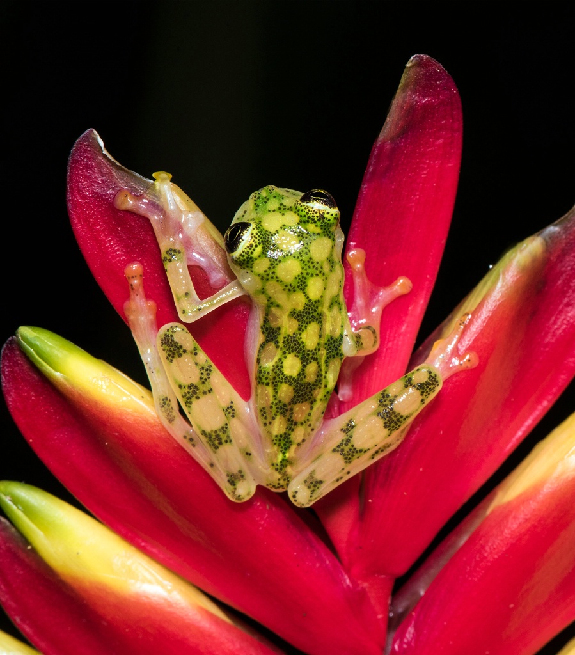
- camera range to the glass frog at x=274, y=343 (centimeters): 8.6
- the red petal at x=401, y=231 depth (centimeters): 8.3
